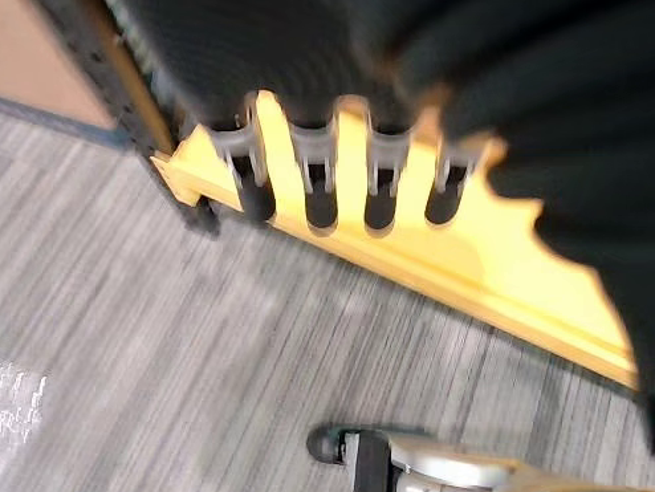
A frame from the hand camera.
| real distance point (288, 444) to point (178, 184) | 38.4 centimeters |
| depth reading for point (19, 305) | 61.0 centimeters |
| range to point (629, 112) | 7.3 centimeters |
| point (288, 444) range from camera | 53.2 centimeters |
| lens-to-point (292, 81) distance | 9.8 centimeters |
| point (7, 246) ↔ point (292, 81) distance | 72.0 centimeters |
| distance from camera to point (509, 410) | 54.3 centimeters |
